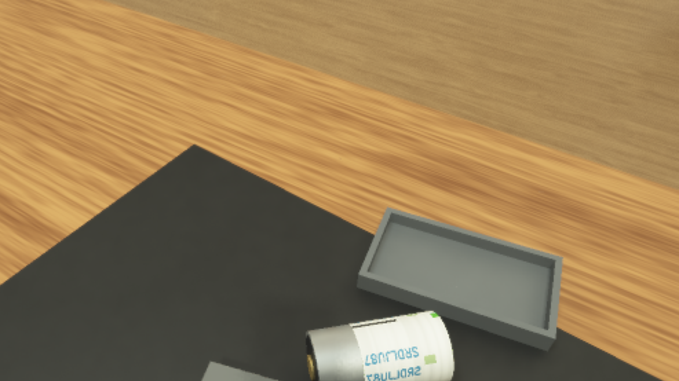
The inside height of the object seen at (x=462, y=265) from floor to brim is 0.8 centimetres.
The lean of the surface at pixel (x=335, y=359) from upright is 69 deg.
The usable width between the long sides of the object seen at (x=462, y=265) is 4.9 centimetres.
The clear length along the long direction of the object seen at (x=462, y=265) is 9.3 centimetres.
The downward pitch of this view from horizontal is 43 deg.
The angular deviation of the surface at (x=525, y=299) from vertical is 90 deg.
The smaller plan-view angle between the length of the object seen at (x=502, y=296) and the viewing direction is 74 deg.
